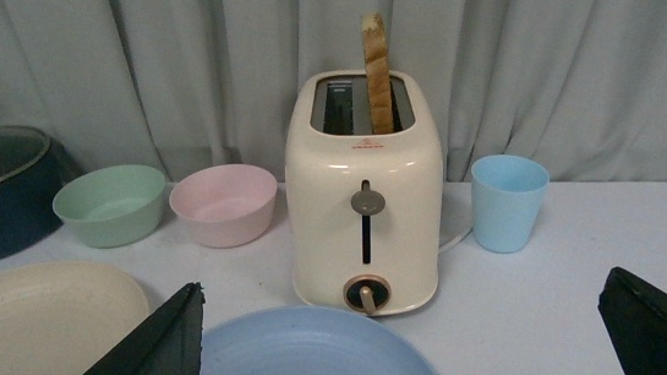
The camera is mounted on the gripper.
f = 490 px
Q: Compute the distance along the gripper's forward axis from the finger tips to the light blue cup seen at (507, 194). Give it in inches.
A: About 12.4 inches.
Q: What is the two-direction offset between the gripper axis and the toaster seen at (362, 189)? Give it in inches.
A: 0.2 inches right / 4.5 inches down.
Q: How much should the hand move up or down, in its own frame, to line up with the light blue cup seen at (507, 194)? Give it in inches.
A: 6.9 inches down.
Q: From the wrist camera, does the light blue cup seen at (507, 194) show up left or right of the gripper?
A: Right.
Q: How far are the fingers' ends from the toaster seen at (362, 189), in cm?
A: About 25.4 centimeters.
